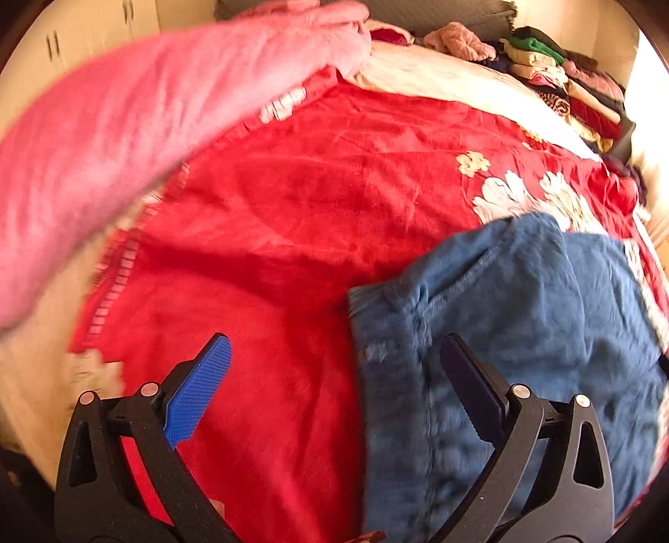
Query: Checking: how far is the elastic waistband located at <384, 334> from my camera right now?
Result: approximately 13.9cm
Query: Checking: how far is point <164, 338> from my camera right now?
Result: approximately 14.7cm
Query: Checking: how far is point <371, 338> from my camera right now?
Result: approximately 14.1cm
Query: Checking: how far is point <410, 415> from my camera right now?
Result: approximately 11.4cm
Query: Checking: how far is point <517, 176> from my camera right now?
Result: approximately 23.3cm
